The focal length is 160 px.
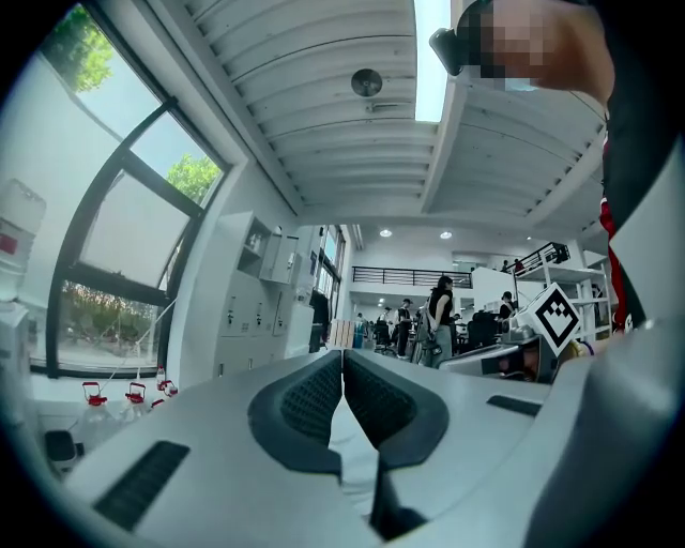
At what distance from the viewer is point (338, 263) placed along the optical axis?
5150 millimetres

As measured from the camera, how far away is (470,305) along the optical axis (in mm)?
5413

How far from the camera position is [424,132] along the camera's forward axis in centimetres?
130.2

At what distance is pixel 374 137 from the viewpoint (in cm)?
148.6

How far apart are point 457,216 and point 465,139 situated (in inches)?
48.27

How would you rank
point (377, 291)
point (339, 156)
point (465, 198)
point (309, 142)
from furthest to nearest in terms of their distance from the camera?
point (377, 291) > point (465, 198) > point (339, 156) > point (309, 142)

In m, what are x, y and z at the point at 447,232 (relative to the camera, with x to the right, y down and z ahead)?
(3.398, -1.233, 4.665)

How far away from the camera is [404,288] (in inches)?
192.18

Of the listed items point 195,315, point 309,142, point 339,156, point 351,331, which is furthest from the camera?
point 351,331

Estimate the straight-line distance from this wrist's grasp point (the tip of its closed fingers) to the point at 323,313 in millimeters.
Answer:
4021

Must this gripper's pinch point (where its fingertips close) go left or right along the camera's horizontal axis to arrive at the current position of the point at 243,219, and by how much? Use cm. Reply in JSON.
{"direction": "left", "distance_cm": 79.4}

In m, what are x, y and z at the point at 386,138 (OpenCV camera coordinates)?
(0.486, -1.471, 1.477)

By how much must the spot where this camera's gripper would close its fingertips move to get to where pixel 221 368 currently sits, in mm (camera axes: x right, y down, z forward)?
(-842, 618, 743)

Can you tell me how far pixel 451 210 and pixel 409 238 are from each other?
2.959 metres

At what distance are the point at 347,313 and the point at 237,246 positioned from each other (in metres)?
4.537

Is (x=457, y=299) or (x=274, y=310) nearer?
(x=274, y=310)

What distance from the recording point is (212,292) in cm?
97.6

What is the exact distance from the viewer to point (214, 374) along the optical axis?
0.792 meters

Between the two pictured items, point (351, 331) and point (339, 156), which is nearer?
point (339, 156)

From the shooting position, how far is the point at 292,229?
2.736m

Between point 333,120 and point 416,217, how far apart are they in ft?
5.882

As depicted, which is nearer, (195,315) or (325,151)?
(195,315)

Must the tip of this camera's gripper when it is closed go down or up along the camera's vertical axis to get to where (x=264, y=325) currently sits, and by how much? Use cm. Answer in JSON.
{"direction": "down", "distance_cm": 45.5}

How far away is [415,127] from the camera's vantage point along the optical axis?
1.283 m

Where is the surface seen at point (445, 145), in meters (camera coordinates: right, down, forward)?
(1.031, -1.266, 1.224)

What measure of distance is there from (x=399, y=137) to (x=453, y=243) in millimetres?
4809

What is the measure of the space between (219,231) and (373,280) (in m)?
4.499
